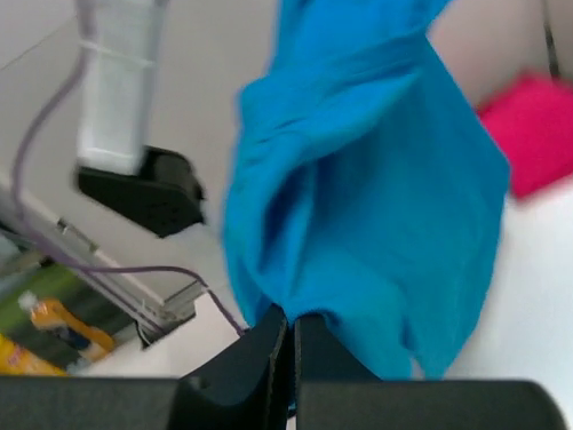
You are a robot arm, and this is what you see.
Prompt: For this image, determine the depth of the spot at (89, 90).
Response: It's about 432 millimeters away.

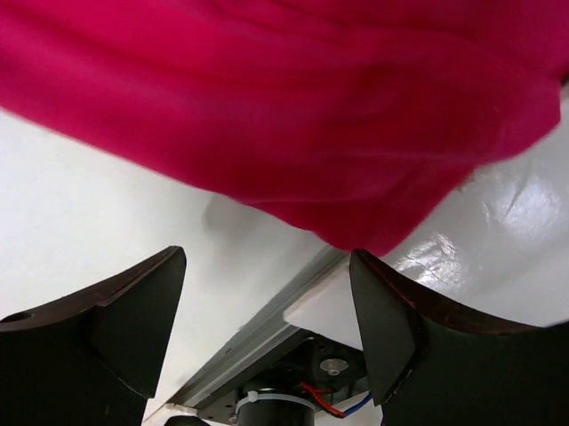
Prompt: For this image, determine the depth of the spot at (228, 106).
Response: It's about 123 millimeters away.

